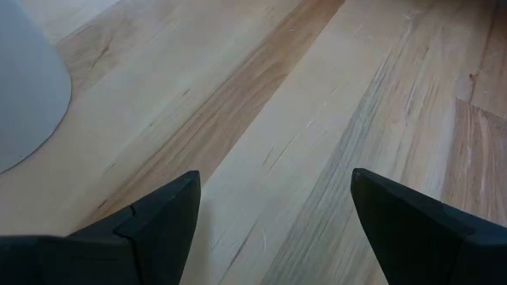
* **Cam-frame fingertip up/down to face the white pot near <8, 79>:** up
* **the white pot near <8, 79> left or right of hand:** left
